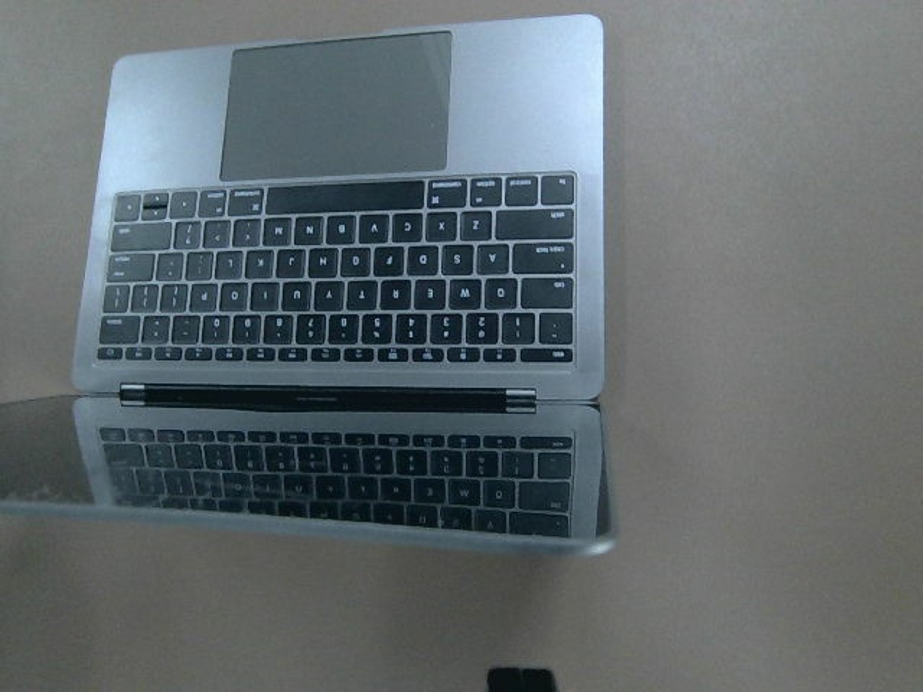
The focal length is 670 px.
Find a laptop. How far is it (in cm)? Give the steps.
Position in the image: (351, 224)
Edge pixels: (91, 227), (602, 245)
Span in pixels = √((602 − 91)² + (245 − 227)²) = 511 px
Real span ≈ 30.5 cm
Distance = focal length × real span ÷ span in pixels = 670 × 30.5 ÷ 511 = 40.0 cm
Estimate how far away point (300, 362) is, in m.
0.367
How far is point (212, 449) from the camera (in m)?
0.246
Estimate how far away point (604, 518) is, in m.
0.154
